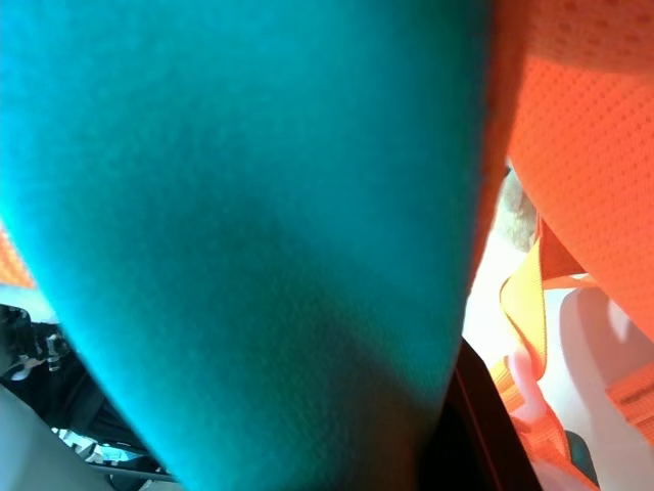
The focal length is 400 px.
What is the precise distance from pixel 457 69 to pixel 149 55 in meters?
0.039

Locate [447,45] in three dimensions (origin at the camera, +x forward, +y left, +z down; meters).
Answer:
(0.051, -0.016, -0.025)

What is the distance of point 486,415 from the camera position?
0.062 meters

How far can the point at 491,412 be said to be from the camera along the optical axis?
6.2 cm

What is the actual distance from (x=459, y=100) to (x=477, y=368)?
43mm

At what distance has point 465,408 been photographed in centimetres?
6.1

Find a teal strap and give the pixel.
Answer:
(246,235)

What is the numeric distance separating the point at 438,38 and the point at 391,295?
1.35 inches

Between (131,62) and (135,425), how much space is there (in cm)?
5.1

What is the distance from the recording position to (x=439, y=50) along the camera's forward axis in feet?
0.167

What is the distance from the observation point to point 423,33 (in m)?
0.049

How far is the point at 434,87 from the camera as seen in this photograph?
2.10 inches

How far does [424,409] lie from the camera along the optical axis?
6.2 centimetres

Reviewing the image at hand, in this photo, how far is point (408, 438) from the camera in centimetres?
6.1

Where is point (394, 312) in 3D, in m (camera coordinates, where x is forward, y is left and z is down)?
(0.058, -0.011, 0.010)
